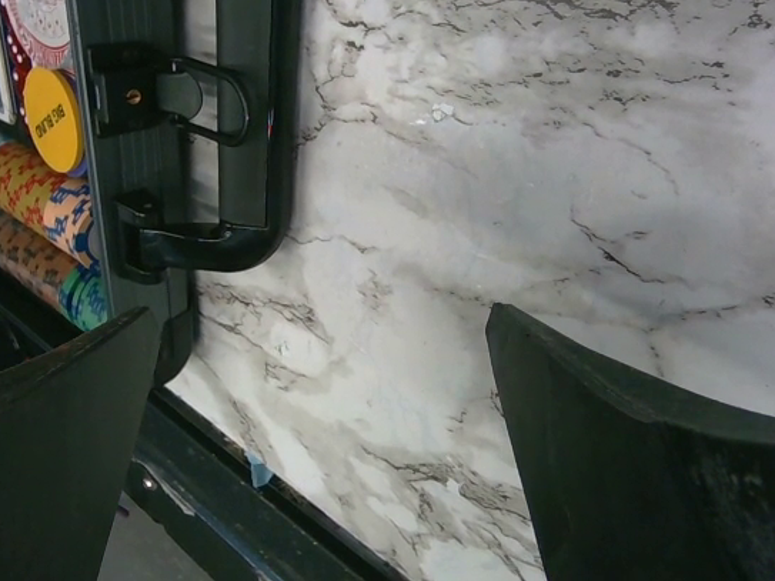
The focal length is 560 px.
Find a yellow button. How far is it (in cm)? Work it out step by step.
Pixel: (50, 107)
Endpoints: (46, 68), (60, 172)
Size in pixels = √((60 - 46)² + (172 - 68)²) = 105 px
Real size ≈ 4.6 cm
Distance = focal length × real size / size in pixels = 560 × 4.6 / 105 = 24.5 cm
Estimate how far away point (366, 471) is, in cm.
25.4
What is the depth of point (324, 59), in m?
0.192
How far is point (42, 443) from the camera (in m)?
0.090
